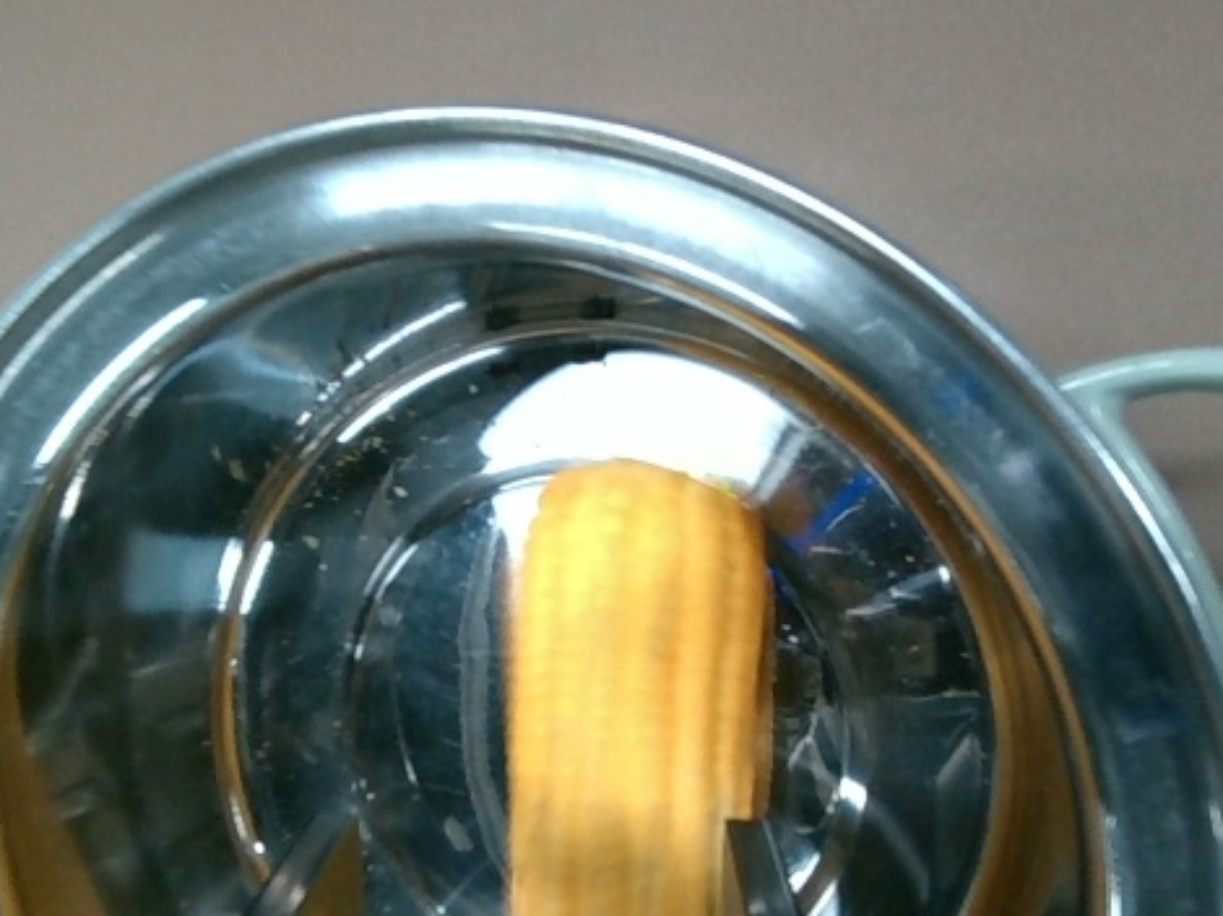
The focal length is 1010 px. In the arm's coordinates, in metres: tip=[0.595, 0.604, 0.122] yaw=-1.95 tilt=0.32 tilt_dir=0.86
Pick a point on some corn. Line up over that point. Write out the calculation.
Corn: at (638, 706)
Spot straight below the gripper: (601, 813)
Error right in the image ~ 0.007 m
Error up in the image ~ 0.020 m
Image right, in the arm's axes = (cos(yaw), sin(yaw)) = (cos(-1.95), sin(-1.95)) = (-0.370, -0.929)
Image up, in the arm's axes = (-sin(yaw), cos(yaw)) = (0.929, -0.370)
Move = error right * image right + error up * image up = 0.007 * (-0.370, -0.929) + 0.020 * (0.929, -0.370) = (0.016, -0.014) m
Goal = tip + move = (0.595, 0.604) + (0.016, -0.014) = (0.611, 0.590) m
Distance to move = sqrt(0.016**2 + (-0.014)**2) = 0.021 m
Lined up before the move (within 0.02 m)? 0.021 >= 0.02, so no
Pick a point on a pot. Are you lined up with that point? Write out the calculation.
Pot: at (199, 532)
Spot straight below the gripper: (601, 813)
Error right in the image ~ -0.096 m
Error up in the image ~ 0.054 m
Image right, in the arm's axes = (cos(yaw), sin(yaw)) = (cos(-1.95), sin(-1.95)) = (-0.370, -0.929)
Image up, in the arm's axes = (-sin(yaw), cos(yaw)) = (0.929, -0.370)
Move = error right * image right + error up * image up = -0.096 * (-0.370, -0.929) + 0.054 * (0.929, -0.370) = (0.086, 0.069) m
Goal = tip + move = (0.595, 0.604) + (0.086, 0.069) = (0.681, 0.673) m
Distance to move = sqrt(0.086**2 + 0.069**2) = 0.110 m
Lined up (within 0.02 m)? 0.110 >= 0.02, so no
